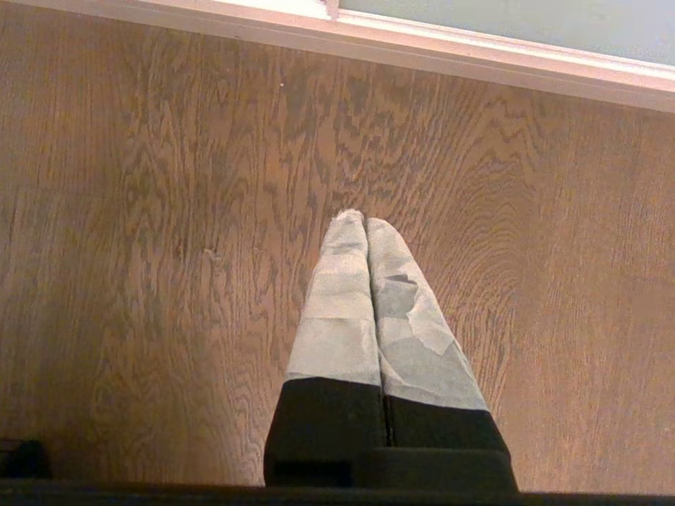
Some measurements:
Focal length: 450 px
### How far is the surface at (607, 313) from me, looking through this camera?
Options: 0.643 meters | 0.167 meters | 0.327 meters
0.643 meters

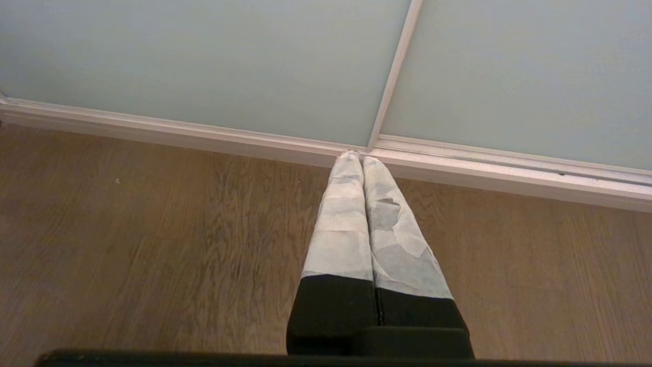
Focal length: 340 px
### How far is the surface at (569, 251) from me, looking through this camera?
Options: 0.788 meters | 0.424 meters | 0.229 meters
0.788 meters

